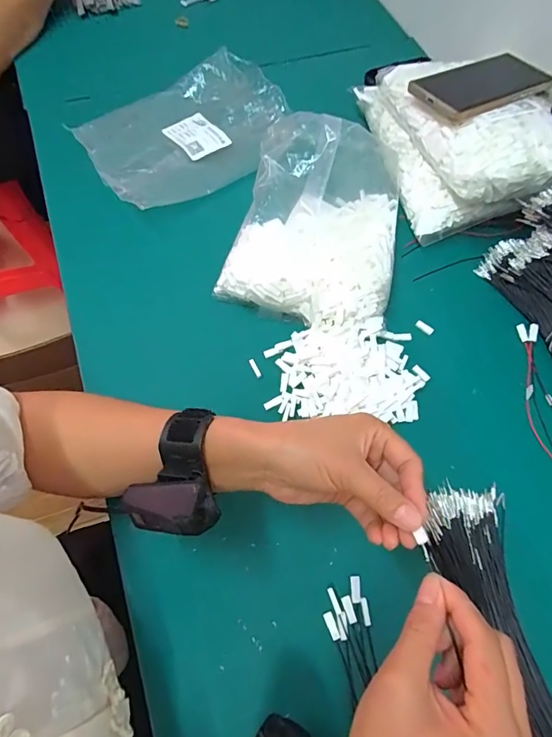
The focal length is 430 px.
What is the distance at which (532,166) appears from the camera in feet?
1.431

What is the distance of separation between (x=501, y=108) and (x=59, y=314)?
131.9 centimetres

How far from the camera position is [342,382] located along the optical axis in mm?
415

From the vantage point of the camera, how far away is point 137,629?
0.338 metres

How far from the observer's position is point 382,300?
0.435m

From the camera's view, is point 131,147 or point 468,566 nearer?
point 468,566

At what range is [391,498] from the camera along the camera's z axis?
0.874 ft

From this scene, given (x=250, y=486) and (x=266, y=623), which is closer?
(x=250, y=486)

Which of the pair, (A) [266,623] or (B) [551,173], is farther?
(B) [551,173]

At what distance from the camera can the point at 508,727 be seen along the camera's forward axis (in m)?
0.192

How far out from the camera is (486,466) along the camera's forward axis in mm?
403

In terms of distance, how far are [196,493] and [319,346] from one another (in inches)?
7.95

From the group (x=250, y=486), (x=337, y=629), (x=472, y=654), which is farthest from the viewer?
(x=337, y=629)

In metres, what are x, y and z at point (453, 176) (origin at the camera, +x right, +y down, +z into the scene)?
(0.193, -0.208, 0.450)

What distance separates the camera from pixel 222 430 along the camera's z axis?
310 mm

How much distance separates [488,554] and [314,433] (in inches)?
7.82

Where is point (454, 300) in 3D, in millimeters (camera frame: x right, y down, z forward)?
(207, -78, 481)

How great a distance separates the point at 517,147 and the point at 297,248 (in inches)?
10.12

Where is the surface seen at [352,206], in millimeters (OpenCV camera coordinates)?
(94, -197, 512)

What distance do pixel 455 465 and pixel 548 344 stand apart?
0.565 feet

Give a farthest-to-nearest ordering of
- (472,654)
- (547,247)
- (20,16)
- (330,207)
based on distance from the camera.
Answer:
(20,16) → (330,207) → (547,247) → (472,654)

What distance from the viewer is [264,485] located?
0.304 meters

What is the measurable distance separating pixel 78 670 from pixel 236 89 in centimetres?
65.1
